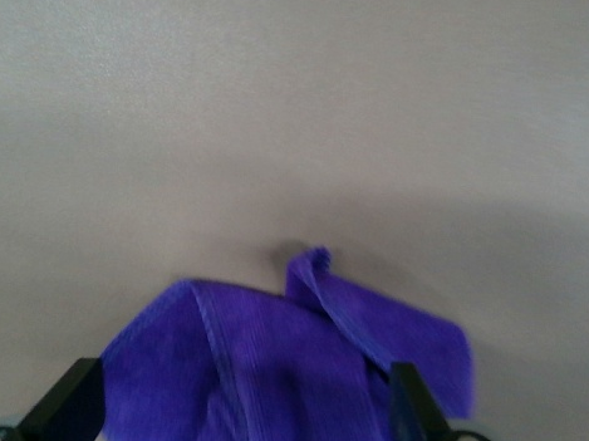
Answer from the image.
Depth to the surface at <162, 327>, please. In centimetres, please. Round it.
Roughly 19 cm

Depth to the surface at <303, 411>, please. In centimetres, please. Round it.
Roughly 18 cm

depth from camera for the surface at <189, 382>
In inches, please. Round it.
Roughly 7 in

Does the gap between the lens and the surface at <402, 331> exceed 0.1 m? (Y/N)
Y

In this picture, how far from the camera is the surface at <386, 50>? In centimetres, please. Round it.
Roughly 19 cm

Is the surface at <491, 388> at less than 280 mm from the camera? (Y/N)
Y

